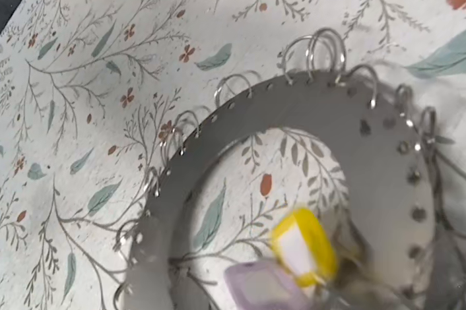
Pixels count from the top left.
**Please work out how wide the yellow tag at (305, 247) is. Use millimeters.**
18 millimeters

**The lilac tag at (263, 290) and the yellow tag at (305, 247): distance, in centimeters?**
2.2 centimeters

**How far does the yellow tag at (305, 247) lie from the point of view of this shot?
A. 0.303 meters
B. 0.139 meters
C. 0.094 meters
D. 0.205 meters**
B

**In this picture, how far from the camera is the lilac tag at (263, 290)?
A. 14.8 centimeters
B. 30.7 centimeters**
A

